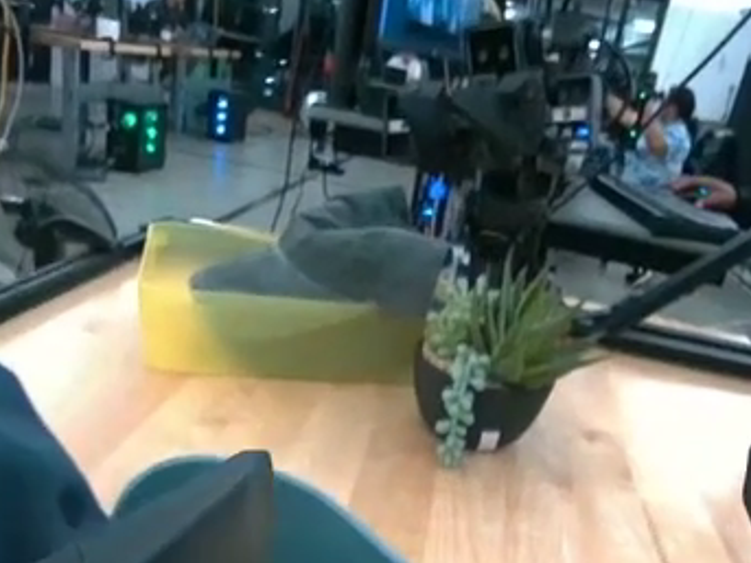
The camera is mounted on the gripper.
How far does the camera sit from the small potted succulent?
45.9 cm

How wide is the small potted succulent, for grasping purposes?
11.7 cm

Report the depth value at the yellow bin.
51.9 cm

